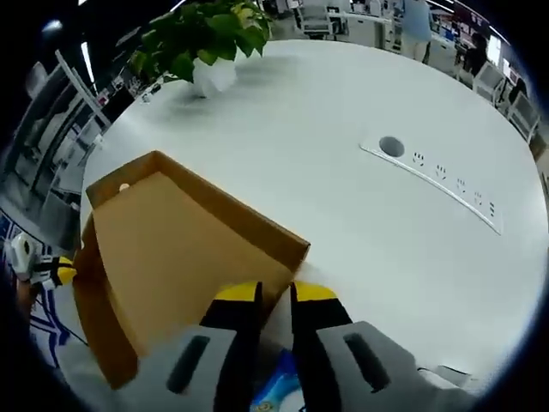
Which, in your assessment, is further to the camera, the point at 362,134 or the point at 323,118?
the point at 323,118

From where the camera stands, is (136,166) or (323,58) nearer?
(136,166)

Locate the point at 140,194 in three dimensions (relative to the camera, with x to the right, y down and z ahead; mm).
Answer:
(-212, -14, 226)

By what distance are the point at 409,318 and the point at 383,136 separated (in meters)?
0.241

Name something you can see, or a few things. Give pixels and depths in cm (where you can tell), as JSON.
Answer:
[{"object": "plant", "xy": [193, 38]}, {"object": "table", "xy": [359, 103], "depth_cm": 26.6}, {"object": "lid", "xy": [172, 248], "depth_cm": 17.4}, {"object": "socket strip", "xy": [450, 182]}, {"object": "blue wipes pack", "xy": [273, 391]}]

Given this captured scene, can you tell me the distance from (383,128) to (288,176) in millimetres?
172

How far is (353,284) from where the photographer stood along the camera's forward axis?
5.99 inches

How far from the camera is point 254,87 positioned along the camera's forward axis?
0.372 m

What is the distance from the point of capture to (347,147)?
0.743 feet

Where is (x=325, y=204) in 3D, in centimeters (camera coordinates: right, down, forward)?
(5.6, 0.2, 19.8)

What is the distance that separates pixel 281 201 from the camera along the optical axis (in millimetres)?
213

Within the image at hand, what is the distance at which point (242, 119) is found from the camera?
0.311m

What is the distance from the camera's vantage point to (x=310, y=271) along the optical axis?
0.169m

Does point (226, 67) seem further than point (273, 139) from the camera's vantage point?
Yes

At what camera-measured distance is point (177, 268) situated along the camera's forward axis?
159 mm

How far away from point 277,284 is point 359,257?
0.282ft

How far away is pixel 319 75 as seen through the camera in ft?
1.115

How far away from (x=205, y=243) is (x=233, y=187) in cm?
8.9
